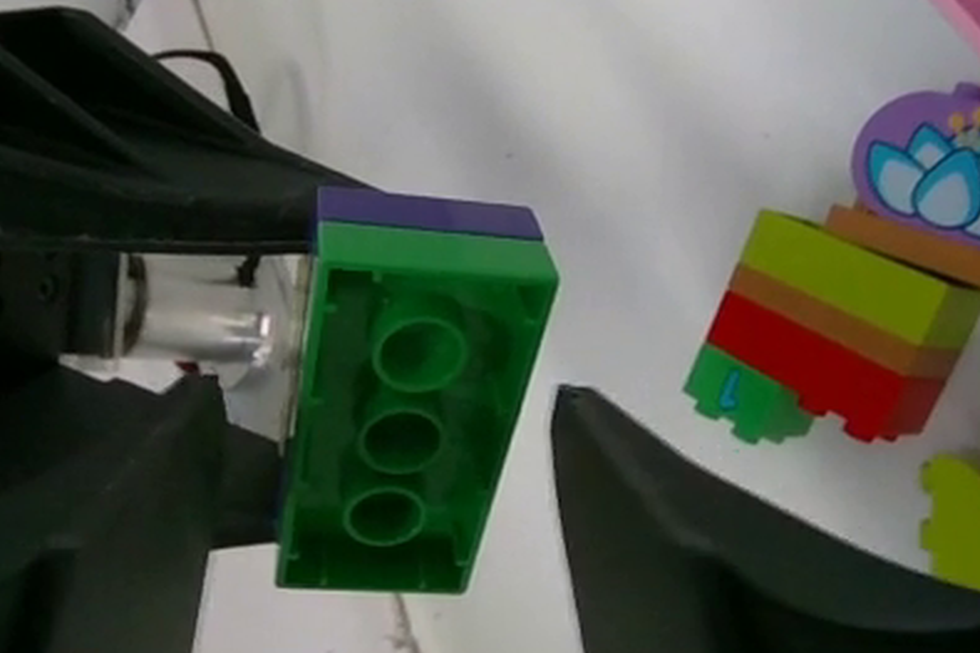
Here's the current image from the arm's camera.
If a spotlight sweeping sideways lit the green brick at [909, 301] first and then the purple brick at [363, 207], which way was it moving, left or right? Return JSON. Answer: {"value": "left"}
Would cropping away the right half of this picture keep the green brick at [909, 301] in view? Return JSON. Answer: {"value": "no"}
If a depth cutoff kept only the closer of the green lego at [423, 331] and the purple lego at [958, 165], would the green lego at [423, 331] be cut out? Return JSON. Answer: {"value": "no"}
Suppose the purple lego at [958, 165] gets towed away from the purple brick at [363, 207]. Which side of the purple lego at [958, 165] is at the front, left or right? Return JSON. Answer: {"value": "right"}
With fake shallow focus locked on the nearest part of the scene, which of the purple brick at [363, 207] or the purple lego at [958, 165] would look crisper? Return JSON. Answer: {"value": "the purple brick"}
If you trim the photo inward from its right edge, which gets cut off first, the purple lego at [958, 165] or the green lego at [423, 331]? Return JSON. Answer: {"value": "the purple lego"}
